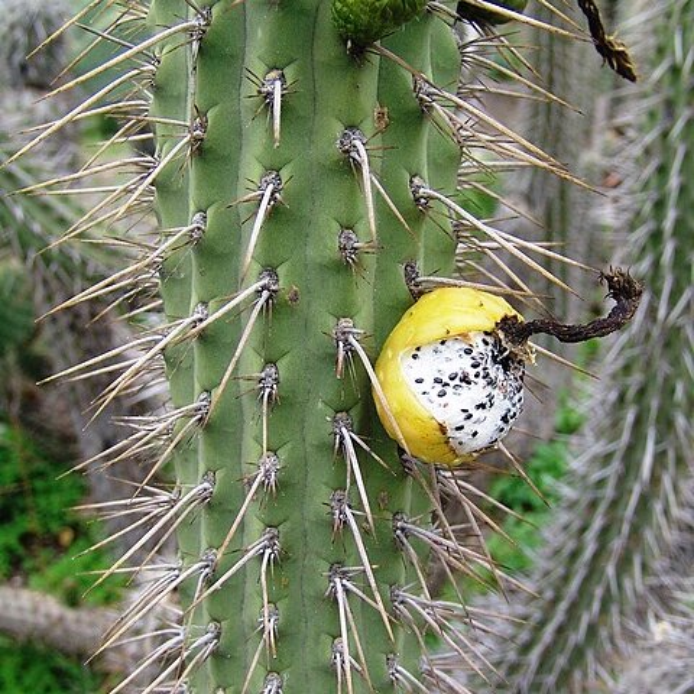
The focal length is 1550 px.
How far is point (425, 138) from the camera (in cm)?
42.1
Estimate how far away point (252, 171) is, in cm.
40.7
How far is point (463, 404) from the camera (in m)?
0.40
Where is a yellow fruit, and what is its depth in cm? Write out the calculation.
Pixel: (450, 376)
Opposite edges: (437, 463), (464, 288)
Size in the image = √((464 - 437)² + (463 - 288)²) = 177 px
Physical size ≈ 4.6 cm
Depth = focal length × physical size / size in the image = 1550 × 4.6 / 177 = 40.3 cm
